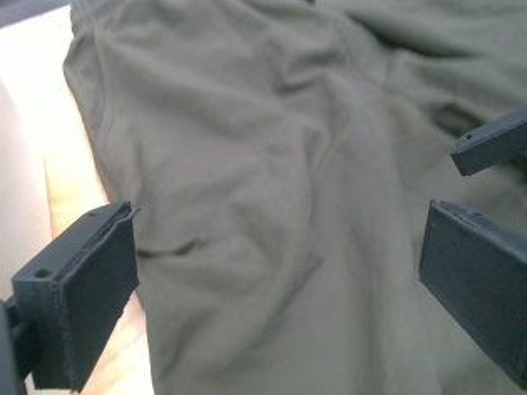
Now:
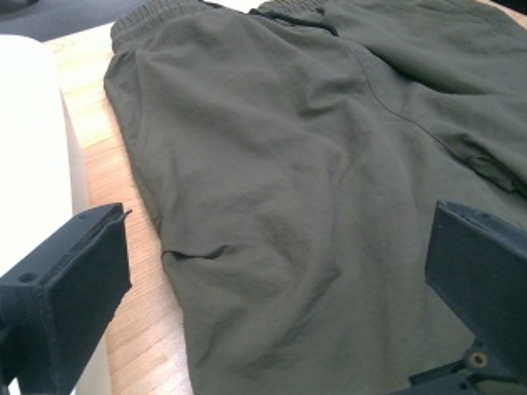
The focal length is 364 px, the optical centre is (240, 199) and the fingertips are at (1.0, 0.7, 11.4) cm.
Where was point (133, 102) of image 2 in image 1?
[94, 89]
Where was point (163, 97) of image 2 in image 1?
[126, 82]
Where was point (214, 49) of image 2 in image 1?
[181, 25]
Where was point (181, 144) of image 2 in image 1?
[147, 132]
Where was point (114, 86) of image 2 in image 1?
[74, 72]
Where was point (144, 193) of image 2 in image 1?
[108, 186]
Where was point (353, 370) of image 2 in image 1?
[338, 369]
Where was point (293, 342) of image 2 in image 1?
[271, 342]
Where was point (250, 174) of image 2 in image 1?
[222, 159]
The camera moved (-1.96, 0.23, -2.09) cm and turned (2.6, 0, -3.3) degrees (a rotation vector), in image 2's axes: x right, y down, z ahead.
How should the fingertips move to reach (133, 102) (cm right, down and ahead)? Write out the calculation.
Match in image 1: (94, 89)
Lens distortion: small
With the camera's turn undone = (94, 89) rotated by (-2.6, 0, 3.3) degrees = (102, 99)
Shift in x = 102 - 133 = -31 px
Pixels from centre = 102 - 240 = -138 px
Depth = (focal length × move right - pixels from centre × move ahead) / shift = (364 × (-1.96) - (-138) × (-2.09)) / (-31) = (-713.44 - 288.42) / (-31) = -1001.86 / (-31) = 32.3 cm
Right of the camera = (x - centre x) × depth / focal length = (133 - 240) × 32.3 / 364 = -9.5 cm
Down from the camera = (y - centre y) × depth / focal length = (102 - 199) × 32.3 / 364 = -8.6 cm
Offset = (right, down, depth) - fingertips = (-9.5, -8.6, 32.3) - (1.0, 0.7, 11.4) = (-10.5, -9.3, 20.9) cm
Between the fingers? no
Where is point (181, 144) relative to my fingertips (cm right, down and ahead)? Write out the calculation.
Match in image 1: (147, 132)
Lens distortion: small
With the camera's turn undone = (147, 132) rotated by (-2.6, 0, 3.3) degrees = (151, 144)
Shift in x = 151 - 181 = -30 px
Pixels from centre = 151 - 240 = -89 px
Depth = (focal length × move right - pixels from centre × move ahead) / shift = (364 × (-1.96) - (-89) × (-2.09)) / (-30) = (-713.44 - 186.01) / (-30) = -899.45 / (-30) = 30.0 cm
Right of the camera = (x - centre x) × depth / focal length = (181 - 240) × 30.0 / 364 = -4.9 cm
Down from the camera = (y - centre y) × depth / focal length = (144 - 199) × 30.0 / 364 = -4.5 cm
Offset = (right, down, depth) - fingertips = (-4.9, -4.5, 30.0) - (1.0, 0.7, 11.4) = (-5.9, -5.2, 18.6) cm
Between the fingers? no
